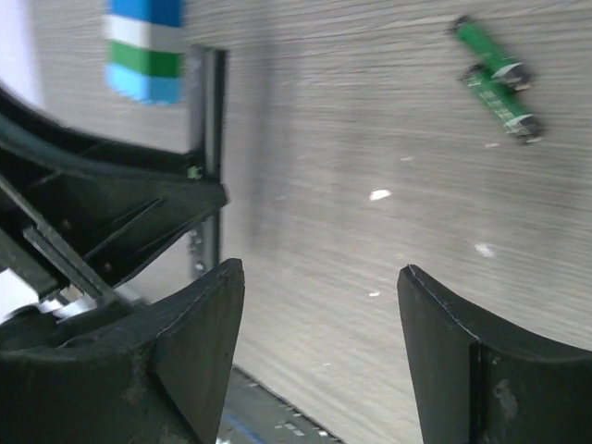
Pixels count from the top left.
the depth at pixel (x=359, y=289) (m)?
Approx. 0.254 m
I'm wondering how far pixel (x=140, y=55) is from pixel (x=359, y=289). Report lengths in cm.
Approx. 24.7 cm
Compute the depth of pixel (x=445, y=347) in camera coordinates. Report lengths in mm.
Approx. 86 mm
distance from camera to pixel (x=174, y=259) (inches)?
Approx. 16.5 in
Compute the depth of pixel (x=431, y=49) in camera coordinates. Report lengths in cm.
Approx. 19.0 cm
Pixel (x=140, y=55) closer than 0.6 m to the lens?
Yes
